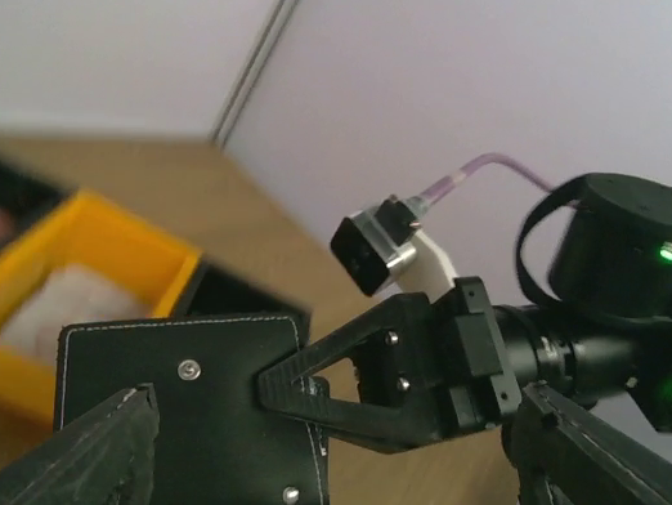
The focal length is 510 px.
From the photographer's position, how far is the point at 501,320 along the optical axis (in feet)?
0.830

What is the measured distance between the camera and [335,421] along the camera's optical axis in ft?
0.711

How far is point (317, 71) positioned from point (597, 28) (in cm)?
40.6

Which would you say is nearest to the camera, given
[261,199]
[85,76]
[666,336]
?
[666,336]

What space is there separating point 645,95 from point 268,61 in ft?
1.866

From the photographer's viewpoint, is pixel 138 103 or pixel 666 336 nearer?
pixel 666 336

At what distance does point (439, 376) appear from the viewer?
0.745ft

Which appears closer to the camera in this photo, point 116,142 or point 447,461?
point 447,461

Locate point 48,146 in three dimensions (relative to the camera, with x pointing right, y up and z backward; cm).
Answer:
(-36.5, 13.5, -62.6)

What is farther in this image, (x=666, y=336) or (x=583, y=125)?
(x=583, y=125)

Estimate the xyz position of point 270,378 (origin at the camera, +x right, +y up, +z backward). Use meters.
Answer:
(-0.028, -0.054, -0.220)

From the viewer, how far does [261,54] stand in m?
0.848

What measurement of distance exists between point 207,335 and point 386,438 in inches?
3.55

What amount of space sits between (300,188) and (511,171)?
1.150 feet

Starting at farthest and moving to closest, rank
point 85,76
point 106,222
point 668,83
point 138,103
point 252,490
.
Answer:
point 138,103, point 85,76, point 668,83, point 106,222, point 252,490

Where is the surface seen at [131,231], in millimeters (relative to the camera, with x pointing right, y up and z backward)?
(-184, 19, -451)

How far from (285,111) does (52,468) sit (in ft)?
2.741

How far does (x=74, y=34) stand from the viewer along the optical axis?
0.593 m

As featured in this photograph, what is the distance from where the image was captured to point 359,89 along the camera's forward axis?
77.8cm

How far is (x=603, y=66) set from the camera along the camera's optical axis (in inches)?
24.00

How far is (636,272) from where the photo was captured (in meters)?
0.229

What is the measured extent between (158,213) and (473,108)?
1.465 ft

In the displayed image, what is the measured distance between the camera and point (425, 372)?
0.228 meters
